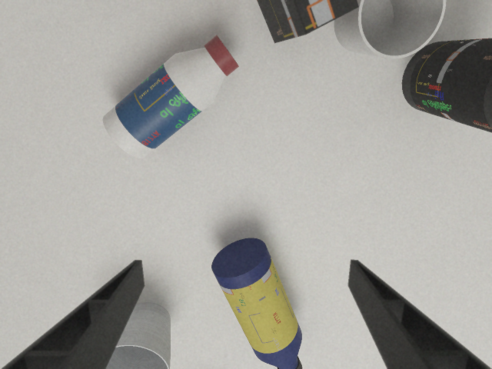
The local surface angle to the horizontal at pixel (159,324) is 79 degrees.
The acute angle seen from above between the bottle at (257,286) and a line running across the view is 70 degrees.
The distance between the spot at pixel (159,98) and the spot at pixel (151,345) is 24.9 cm.
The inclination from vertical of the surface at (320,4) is 90 degrees.
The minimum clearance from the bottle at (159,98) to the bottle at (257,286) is 13.2 cm.
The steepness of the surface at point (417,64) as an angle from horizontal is 89 degrees.
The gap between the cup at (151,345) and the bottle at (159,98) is 18.9 cm.
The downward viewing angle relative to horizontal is 67 degrees.
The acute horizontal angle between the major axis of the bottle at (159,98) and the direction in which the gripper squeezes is 37 degrees.
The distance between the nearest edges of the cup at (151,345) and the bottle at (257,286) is 8.2 cm.
